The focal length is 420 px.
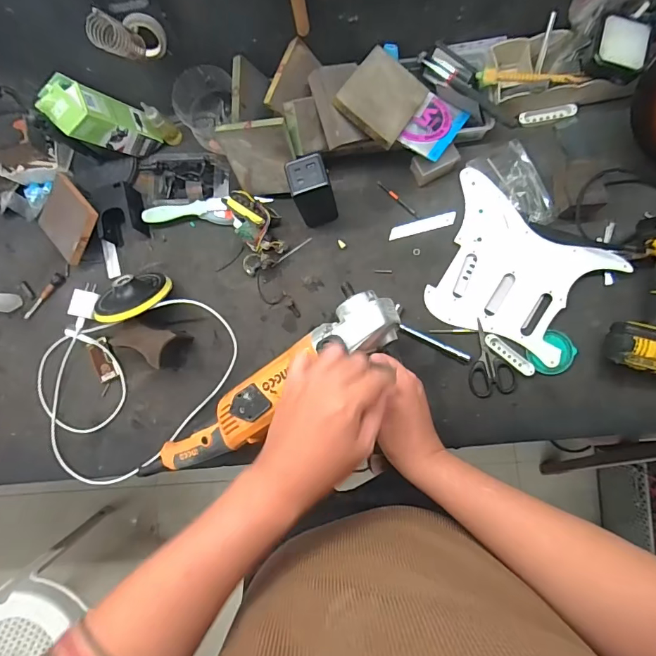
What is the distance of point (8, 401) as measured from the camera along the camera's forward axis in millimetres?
714

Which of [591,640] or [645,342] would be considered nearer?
[591,640]

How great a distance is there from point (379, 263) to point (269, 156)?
0.225 m

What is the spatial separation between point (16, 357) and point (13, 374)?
0.030 m

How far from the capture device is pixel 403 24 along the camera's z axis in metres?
0.562

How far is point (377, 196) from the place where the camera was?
668 millimetres

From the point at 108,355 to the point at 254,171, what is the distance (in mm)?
383

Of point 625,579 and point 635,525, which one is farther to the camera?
point 635,525

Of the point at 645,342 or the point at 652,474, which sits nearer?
the point at 645,342

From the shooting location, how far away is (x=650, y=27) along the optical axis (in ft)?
1.832

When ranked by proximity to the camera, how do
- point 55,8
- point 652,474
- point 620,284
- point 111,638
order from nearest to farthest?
point 111,638 → point 55,8 → point 620,284 → point 652,474

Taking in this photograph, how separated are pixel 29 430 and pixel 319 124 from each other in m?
0.678

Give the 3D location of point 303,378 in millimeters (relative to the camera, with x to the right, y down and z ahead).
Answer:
(-23, 47, 396)

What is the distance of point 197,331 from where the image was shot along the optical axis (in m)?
0.695

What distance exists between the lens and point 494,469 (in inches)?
52.08

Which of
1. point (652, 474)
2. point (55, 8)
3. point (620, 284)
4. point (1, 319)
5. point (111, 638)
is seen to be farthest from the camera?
point (652, 474)

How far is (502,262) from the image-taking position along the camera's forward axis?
2.051ft

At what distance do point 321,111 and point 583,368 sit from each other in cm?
52.3

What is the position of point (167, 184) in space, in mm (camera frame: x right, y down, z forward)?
(-267, -240, 702)

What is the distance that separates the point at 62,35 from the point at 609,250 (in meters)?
0.783

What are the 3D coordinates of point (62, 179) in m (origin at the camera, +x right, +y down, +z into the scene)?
(-0.433, -0.242, 0.687)

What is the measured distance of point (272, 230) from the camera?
677mm

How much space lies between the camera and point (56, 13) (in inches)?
19.66
